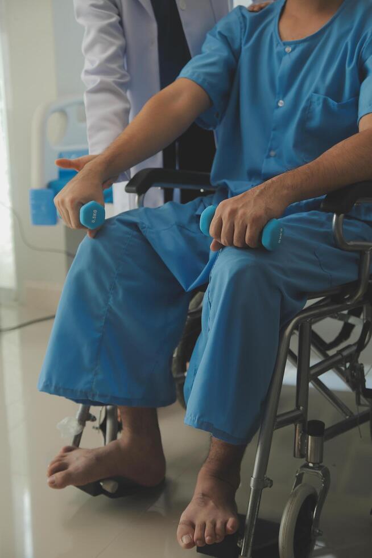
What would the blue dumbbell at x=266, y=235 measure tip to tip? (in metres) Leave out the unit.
0.16

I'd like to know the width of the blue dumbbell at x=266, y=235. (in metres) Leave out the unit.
0.05

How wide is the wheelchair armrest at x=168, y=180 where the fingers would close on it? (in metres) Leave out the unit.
0.04

